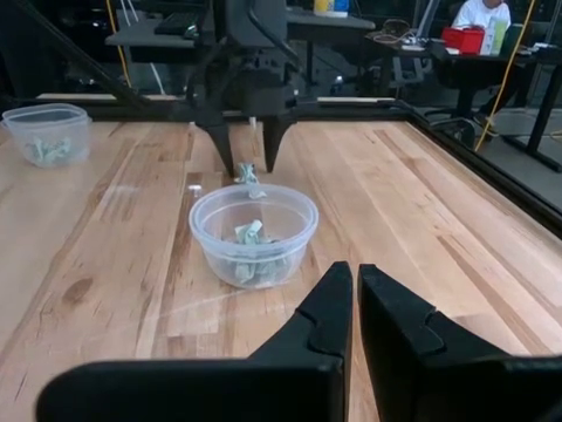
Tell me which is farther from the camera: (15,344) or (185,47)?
(185,47)

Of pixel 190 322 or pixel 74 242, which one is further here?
pixel 74 242

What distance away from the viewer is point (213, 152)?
0.567 metres

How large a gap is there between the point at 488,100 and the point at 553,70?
0.510 m

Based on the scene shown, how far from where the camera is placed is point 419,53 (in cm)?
234.5

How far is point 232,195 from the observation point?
35.4cm

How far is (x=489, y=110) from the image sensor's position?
3041 mm

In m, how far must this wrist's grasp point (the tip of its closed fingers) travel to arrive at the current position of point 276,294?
0.215

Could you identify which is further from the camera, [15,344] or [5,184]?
[5,184]

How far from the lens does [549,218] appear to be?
1.353ft

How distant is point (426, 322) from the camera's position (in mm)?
67

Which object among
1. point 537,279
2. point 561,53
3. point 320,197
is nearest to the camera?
point 537,279

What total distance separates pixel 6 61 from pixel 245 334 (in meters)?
0.672

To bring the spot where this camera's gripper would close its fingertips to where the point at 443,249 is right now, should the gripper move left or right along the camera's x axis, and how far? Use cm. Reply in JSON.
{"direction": "right", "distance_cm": 14.2}

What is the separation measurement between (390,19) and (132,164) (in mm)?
2753

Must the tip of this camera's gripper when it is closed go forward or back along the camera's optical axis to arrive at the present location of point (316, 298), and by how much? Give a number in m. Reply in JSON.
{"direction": "back", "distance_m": 0.027}

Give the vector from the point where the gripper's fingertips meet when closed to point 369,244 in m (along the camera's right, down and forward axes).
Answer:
(0.067, 0.015, 0.268)

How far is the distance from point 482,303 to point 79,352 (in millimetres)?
306

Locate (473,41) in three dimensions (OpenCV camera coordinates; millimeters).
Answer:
(1237, -1089, 2309)

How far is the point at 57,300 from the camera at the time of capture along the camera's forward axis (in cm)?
30.8

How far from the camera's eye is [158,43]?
43.83 inches

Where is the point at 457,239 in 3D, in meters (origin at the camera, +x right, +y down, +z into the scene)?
(0.186, 0.030, 0.383)

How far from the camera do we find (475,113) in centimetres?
304.3

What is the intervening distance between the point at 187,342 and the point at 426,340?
0.241 m

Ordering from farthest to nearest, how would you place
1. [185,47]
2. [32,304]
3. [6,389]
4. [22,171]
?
[185,47]
[22,171]
[32,304]
[6,389]

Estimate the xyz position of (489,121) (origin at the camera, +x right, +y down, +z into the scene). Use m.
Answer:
(1.716, -0.737, 2.942)

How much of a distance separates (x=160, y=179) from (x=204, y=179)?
0.052m
